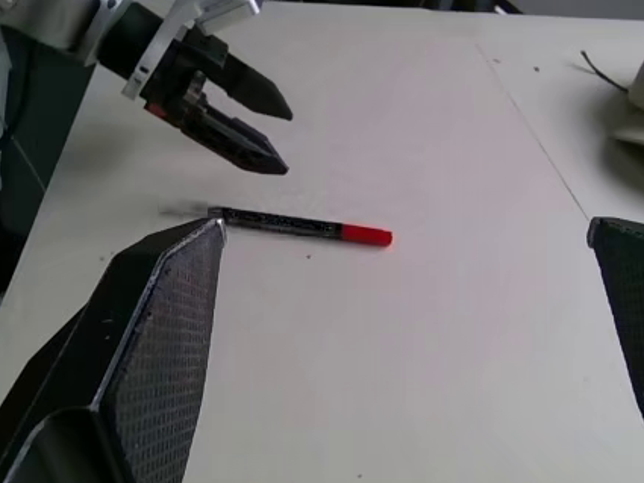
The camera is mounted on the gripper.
Q1. Determine whether the point at (155,341) is positioned farther from the camera than the point at (350,246). Return a boolean.
A1. False

Q2. Determine whether the point at (537,152) is positioned farther from the camera than the point at (625,88). Return a boolean.
A2. False

Q3. Determine whether the point at (296,424) is positioned farther from the camera than the point at (88,31). Return a boolean.
A3. False

Q4. Determine whether the marker at pixel (297,224) is positioned farther from the camera than the point at (638,133). Return a boolean.
A4. False

Q5. I need the actual distance from the point at (625,88) to the marker at pixel (297,224), not the on-screen one. Roughly is fine.
A5. 40 centimetres.

